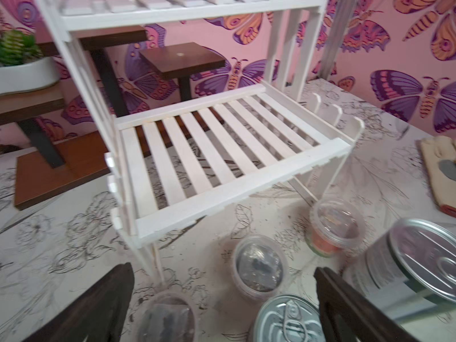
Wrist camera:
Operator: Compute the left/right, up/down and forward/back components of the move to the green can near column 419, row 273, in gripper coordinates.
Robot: 0.174m to the right, 0.067m down, 0.049m forward.
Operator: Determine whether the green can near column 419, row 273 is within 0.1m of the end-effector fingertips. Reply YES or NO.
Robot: NO.
